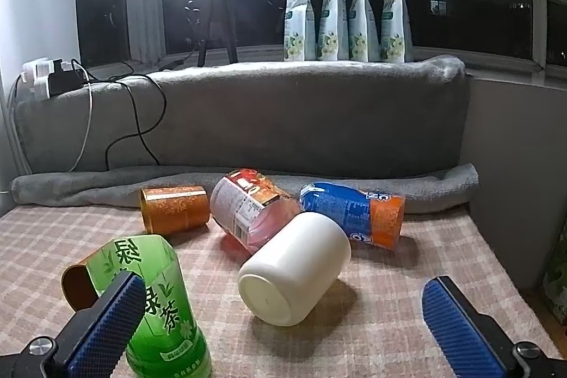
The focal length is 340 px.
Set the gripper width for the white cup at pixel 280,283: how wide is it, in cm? Around 6.7 centimetres, I'd say.
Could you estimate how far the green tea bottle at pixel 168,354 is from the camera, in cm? Somewhere near 19.5 centimetres.
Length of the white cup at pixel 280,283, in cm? My estimate is 11.2 centimetres.
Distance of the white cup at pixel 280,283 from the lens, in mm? It's roughly 254 millimetres from the lens.
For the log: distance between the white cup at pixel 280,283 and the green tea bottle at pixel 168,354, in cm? It's about 10.2 centimetres.
